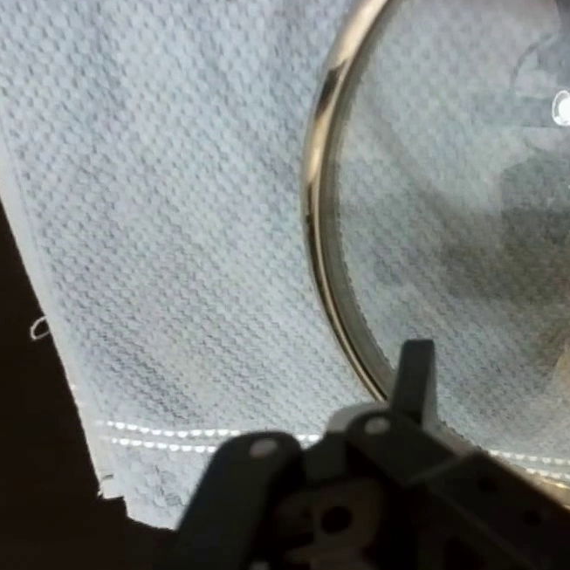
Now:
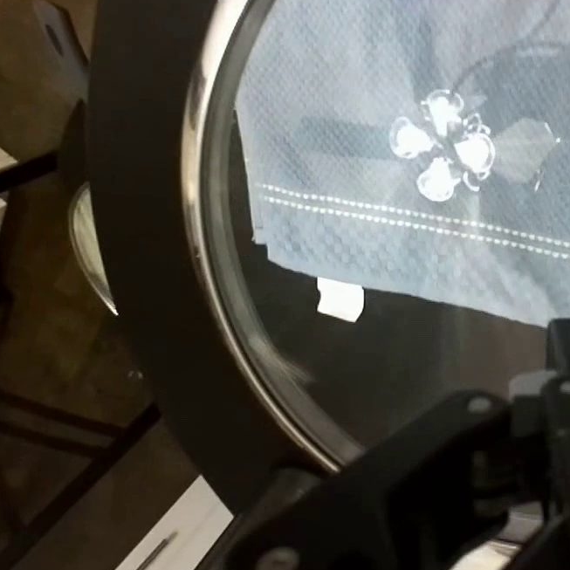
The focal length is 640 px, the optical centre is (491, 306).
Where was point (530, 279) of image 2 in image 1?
hidden
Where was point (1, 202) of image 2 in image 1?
out of view
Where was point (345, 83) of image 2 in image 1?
[195, 256]
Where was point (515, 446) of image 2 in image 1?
on the gripper
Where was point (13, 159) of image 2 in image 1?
out of view
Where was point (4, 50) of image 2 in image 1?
out of view
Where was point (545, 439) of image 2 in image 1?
on the gripper
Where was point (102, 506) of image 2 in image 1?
out of view
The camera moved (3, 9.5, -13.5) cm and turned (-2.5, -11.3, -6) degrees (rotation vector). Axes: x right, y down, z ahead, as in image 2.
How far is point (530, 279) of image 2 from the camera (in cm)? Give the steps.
Match in image 1: hidden, so can't triangulate
Depth ~ 40.9 cm
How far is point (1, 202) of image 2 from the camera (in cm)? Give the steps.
Match in image 1: out of view, so can't triangulate
Depth ~ 153.0 cm
